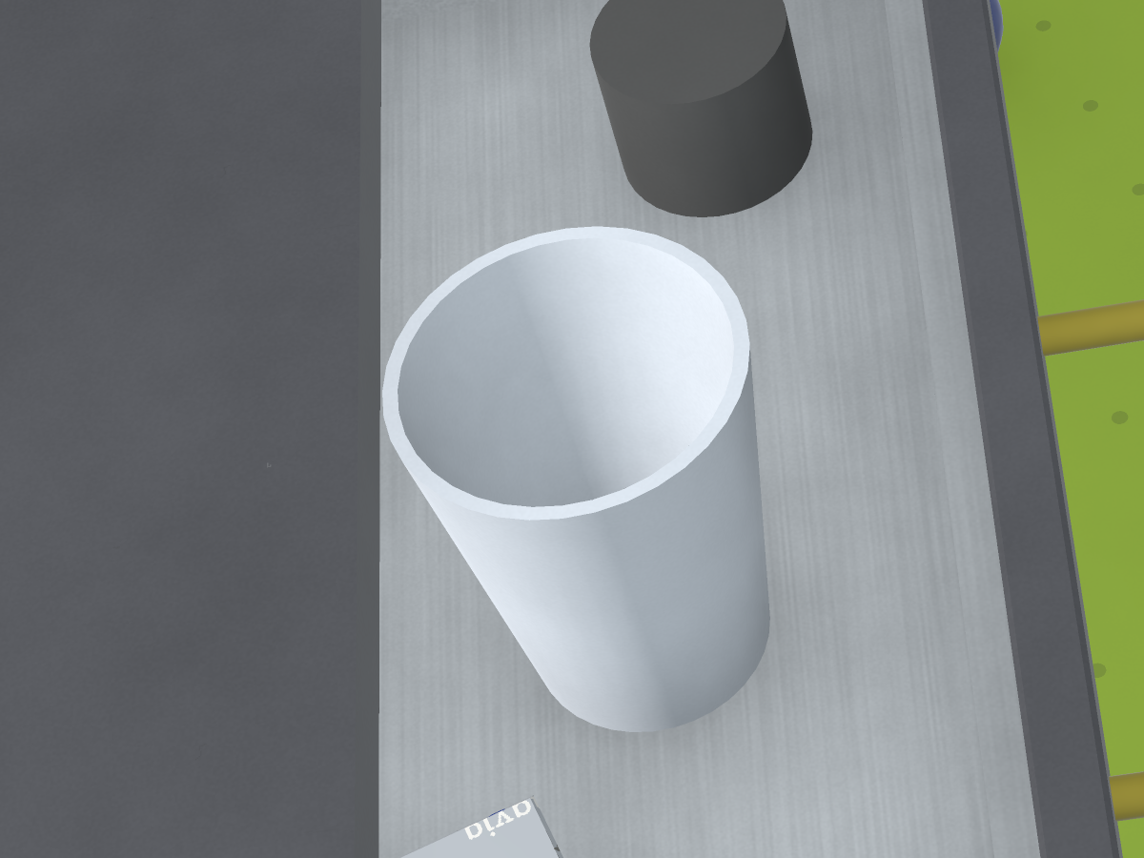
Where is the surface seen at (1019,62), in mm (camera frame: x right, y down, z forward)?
(130, -107, 1004)

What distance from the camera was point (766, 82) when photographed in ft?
2.50

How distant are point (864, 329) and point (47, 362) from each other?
0.685 ft

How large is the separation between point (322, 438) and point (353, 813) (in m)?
0.08

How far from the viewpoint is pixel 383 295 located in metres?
0.79

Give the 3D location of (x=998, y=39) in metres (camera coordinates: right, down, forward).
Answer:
(0.122, -0.111, 0.985)

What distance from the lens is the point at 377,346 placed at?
622mm

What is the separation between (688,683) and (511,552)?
0.206ft

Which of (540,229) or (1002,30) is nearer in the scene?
(540,229)

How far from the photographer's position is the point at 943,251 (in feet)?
2.11

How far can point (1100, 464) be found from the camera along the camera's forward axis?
0.91 metres

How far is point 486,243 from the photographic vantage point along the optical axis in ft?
2.61

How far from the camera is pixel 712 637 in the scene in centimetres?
68.0

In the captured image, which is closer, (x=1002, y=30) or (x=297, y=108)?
(x=297, y=108)

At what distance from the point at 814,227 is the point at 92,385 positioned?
21.8cm

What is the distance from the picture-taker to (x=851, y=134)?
79.1 centimetres

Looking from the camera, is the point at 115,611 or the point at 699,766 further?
the point at 699,766
